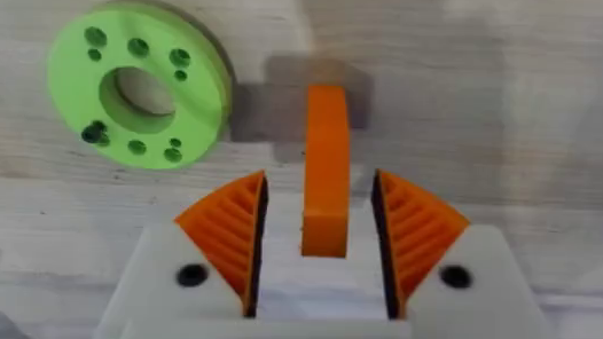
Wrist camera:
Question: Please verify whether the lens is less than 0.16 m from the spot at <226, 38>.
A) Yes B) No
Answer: B) No

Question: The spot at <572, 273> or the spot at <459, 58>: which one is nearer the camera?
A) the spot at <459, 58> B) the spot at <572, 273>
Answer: A) the spot at <459, 58>

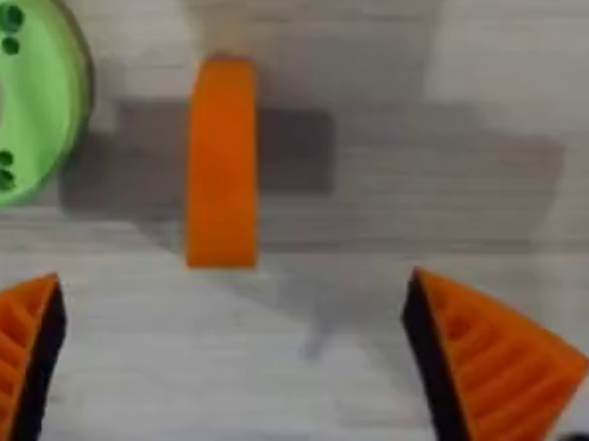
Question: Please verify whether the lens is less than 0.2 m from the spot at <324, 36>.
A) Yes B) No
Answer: B) No

